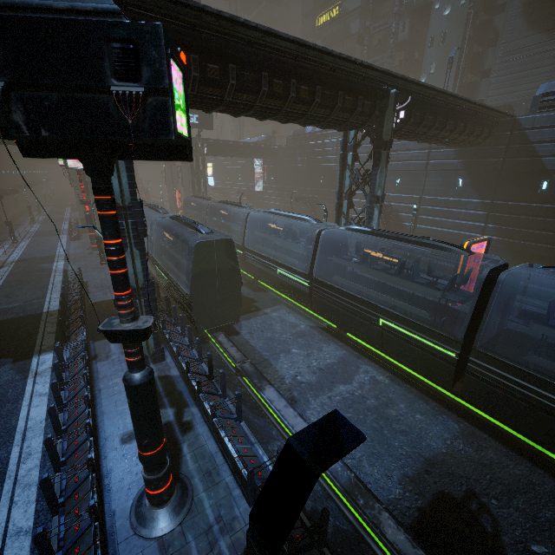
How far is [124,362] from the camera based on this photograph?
11.8m

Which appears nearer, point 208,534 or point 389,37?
point 208,534

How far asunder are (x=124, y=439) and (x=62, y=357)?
4906 millimetres

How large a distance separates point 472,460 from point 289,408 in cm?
620

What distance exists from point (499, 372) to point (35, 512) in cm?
1345

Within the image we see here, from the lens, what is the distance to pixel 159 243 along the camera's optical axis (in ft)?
63.3

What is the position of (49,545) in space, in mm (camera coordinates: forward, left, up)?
(5406, 4435, -5212)

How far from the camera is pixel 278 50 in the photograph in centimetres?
1066

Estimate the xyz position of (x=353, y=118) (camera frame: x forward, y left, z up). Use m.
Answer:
(13.76, -3.76, 7.89)

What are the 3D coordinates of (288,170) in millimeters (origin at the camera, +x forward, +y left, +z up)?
(43531, -1700, 16800)

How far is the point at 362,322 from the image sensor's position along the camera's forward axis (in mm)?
13539

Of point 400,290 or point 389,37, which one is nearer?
point 400,290

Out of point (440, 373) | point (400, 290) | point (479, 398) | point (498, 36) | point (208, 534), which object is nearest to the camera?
point (208, 534)

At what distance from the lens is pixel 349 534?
7.10m

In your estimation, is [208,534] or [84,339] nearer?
[208,534]

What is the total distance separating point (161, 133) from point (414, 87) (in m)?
16.3

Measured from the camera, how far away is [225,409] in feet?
29.8

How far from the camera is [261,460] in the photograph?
25.3 feet

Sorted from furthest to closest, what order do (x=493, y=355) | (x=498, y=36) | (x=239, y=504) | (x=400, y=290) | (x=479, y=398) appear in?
(x=498, y=36) → (x=400, y=290) → (x=479, y=398) → (x=493, y=355) → (x=239, y=504)

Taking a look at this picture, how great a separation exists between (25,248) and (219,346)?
2865cm

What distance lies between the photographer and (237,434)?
8172mm

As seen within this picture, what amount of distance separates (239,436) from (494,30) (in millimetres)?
47244

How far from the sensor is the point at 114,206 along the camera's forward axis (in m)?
4.38
